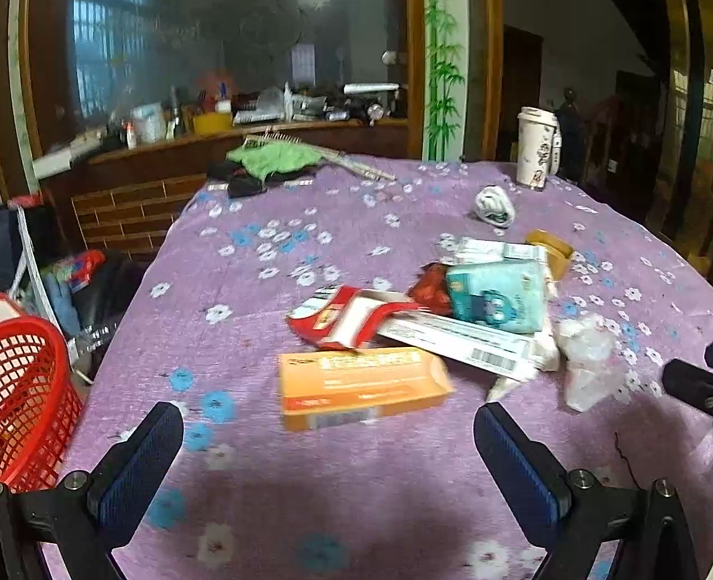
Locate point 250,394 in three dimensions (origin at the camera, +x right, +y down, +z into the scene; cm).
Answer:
(-7.2, 7.1, 22.0)

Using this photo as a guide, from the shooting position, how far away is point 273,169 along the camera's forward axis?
1.900 ft

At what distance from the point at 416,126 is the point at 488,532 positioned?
975mm

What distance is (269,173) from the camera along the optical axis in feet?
1.90

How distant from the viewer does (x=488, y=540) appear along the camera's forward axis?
13.8 centimetres

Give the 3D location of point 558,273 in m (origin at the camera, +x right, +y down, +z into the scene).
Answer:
(0.246, -0.022, 0.366)

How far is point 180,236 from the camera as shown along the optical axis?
417 millimetres

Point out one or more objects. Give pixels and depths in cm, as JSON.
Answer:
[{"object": "orange box", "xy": [363, 388], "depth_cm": 20.1}, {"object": "long white box", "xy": [460, 341], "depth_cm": 22.0}, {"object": "purple flowered tablecloth", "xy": [332, 521], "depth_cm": 15.1}, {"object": "teal packet", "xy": [491, 296], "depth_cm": 24.8}]

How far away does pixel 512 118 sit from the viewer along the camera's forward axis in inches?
154.44

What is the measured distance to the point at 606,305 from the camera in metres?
0.32

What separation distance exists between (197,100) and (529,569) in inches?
44.72

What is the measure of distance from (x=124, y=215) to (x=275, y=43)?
698 millimetres

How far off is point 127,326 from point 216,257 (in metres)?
0.14

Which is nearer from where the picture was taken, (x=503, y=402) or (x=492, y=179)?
(x=503, y=402)

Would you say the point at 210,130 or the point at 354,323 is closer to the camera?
the point at 354,323

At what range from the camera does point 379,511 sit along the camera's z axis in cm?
15.6

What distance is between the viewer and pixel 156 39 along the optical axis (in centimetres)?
73.1

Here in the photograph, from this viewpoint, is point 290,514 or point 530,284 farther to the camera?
point 530,284
